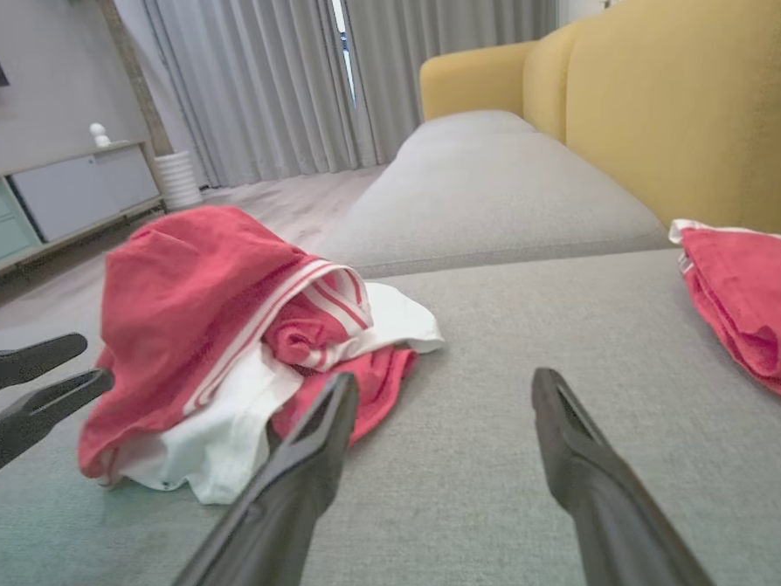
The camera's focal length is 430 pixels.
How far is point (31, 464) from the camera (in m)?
0.253
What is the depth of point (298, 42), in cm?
311.8
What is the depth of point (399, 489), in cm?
20.4
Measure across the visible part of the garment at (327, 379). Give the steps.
True size ≈ 18.9 cm
Edges: (140, 483), (435, 321)
Size in pixels = √((435 − 140)² + (483 − 321)²) = 337 px
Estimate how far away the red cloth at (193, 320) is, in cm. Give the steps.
True size ≈ 9.3 cm
Edges: (144, 226), (223, 377)
Size in pixels = √((223 − 144)² + (377 − 226)²) = 170 px
Distance = focal length × true size ÷ size in pixels = 430 × 9.3 ÷ 170 = 23.5 cm
